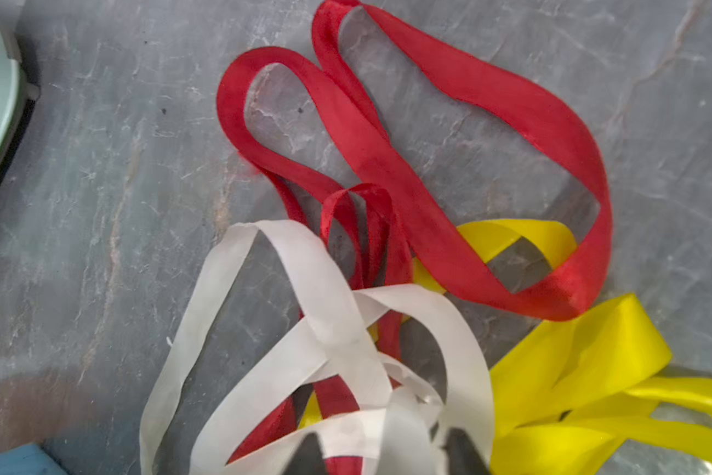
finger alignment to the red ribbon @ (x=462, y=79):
right: 31mm and up: 75mm
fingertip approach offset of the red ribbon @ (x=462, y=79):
101mm
